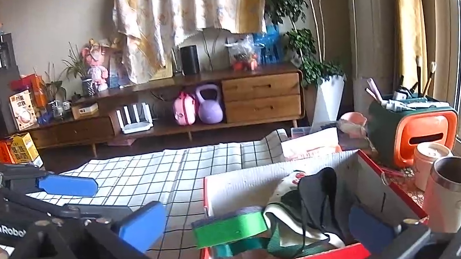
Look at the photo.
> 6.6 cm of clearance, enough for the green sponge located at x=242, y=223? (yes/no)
Yes
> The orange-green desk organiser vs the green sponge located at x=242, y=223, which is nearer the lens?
It looks like the green sponge is nearer.
